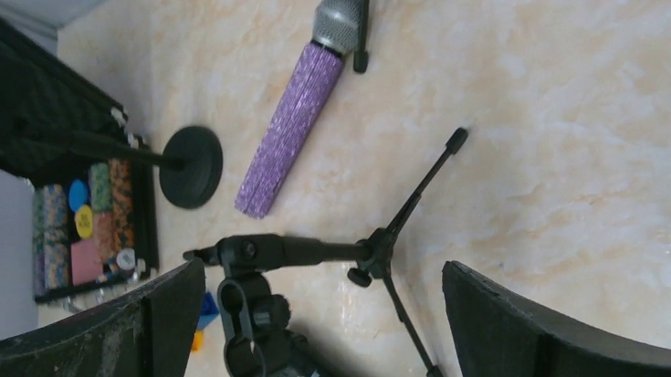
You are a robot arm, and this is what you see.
(1) the depth at the small black tripod stand @ (269, 355)? A rough figure will do. Answer in a sentence.
Solution: I'd say 191 millimetres.
(2) For alignment with the small black tripod stand @ (269, 355), is a rightward move of the end effector required? Return a boolean.
Solution: false
